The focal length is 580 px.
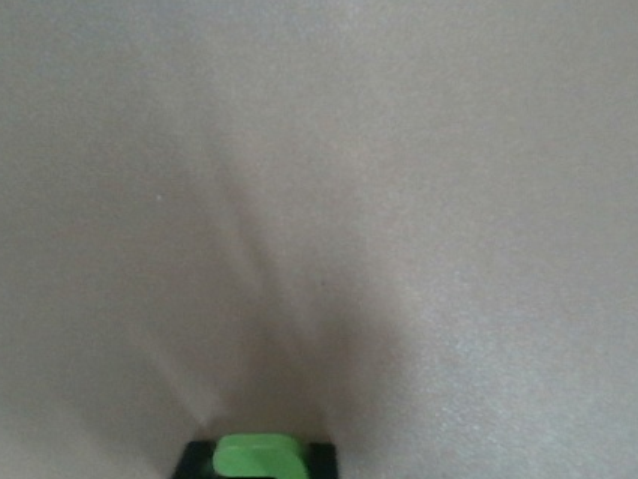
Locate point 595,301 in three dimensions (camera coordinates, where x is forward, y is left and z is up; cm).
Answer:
(15.0, -7.0, -1.6)

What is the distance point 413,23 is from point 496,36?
0.020 m

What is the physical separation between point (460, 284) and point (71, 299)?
9.9cm

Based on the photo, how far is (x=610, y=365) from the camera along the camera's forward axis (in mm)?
152

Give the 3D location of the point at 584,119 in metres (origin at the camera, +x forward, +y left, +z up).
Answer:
(0.144, -0.064, 0.029)

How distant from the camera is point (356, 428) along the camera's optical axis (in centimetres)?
15.2

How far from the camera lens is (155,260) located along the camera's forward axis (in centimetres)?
14.5

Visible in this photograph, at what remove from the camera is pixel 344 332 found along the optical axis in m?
0.149

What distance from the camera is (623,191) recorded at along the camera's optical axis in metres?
0.147

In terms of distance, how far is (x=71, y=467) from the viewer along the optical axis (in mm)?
150

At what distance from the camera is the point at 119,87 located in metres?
0.140

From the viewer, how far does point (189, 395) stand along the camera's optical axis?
14.9 cm

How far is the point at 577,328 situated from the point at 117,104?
12.8cm

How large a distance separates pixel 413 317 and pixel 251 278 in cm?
4.2

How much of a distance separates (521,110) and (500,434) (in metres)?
0.083

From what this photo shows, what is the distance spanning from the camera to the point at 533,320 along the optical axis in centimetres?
15.0

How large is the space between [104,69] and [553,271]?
0.121 meters

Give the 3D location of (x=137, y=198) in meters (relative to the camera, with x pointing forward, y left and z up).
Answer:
(0.143, 0.045, 0.010)
